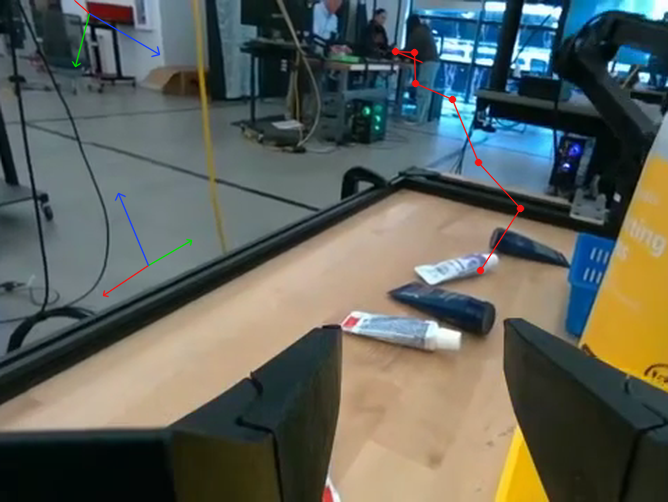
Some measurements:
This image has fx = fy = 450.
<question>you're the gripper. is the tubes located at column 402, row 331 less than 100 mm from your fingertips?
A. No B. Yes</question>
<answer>A.</answer>
